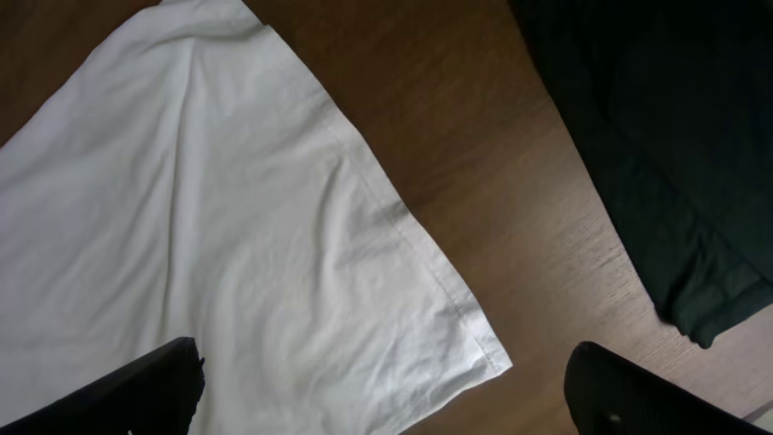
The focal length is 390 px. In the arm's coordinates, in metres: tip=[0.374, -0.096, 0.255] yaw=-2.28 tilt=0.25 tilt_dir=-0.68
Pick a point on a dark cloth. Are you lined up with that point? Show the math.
Dark cloth: at (656, 65)
Where the gripper would land: (387, 203)
Gap right in the image ≈ 0.222 m
Gap up in the image ≈ 0.117 m
Image right, in the arm's axes = (cos(yaw), sin(yaw)) = (cos(-2.28), sin(-2.28)) = (-0.651, -0.759)
Image up, in the arm's axes = (-sin(yaw), cos(yaw)) = (0.759, -0.651)
Move = gap right * image right + gap up * image up = 0.222 * (-0.651, -0.759) + 0.117 * (0.759, -0.651) = (-0.056, -0.245) m
Target = tip + move = (0.374, -0.096) + (-0.056, -0.245) = (0.318, -0.341) m
Distance to move = sqrt((-0.056)^2 + (-0.245)^2) = 0.251 m
Lined up (within 0.02 m)? 0.251 >= 0.02, so no
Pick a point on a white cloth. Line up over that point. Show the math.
White cloth: at (208, 222)
Where the gripper would land: (387, 203)
Gap right in the image ≈ -0.165 m
Gap up in the image ≈ -0.019 m
Image right, in the arm's axes = (cos(yaw), sin(yaw)) = (cos(-2.28), sin(-2.28)) = (-0.651, -0.759)
Image up, in the arm's axes = (-sin(yaw), cos(yaw)) = (0.759, -0.651)
Move = gap right * image right + gap up * image up = -0.165 * (-0.651, -0.759) + (-0.019) * (0.759, -0.651) = (0.093, 0.138) m
Target = tip + move = (0.374, -0.096) + (0.093, 0.138) = (0.467, 0.042) m
Distance to move = sqrt(0.093^2 + 0.138^2) = 0.166 m
Lined up already (within 0.02 m)? 0.166 >= 0.02, so no
